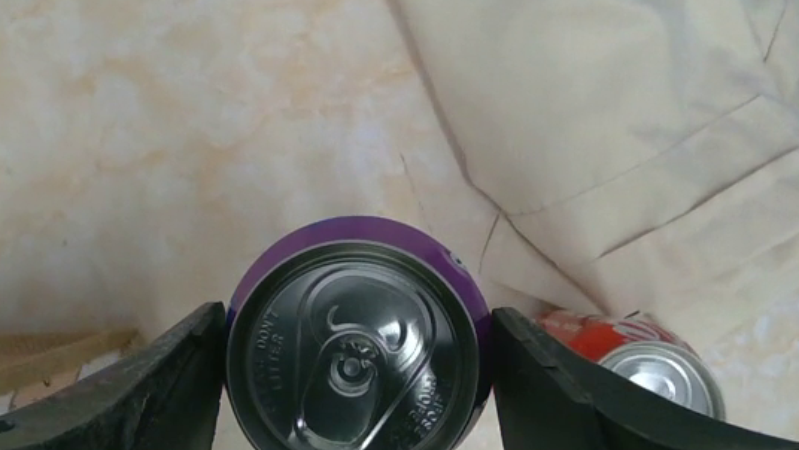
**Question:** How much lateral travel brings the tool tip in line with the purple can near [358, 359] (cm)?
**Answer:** left 0.1 centimeters

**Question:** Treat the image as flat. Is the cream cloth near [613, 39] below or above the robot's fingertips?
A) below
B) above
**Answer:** B)

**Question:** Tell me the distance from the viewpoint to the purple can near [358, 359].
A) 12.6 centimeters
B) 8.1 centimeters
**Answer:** A)

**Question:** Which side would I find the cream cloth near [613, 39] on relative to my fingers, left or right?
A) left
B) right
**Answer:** B)

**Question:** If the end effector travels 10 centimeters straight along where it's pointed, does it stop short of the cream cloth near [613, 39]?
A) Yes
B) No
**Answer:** A)

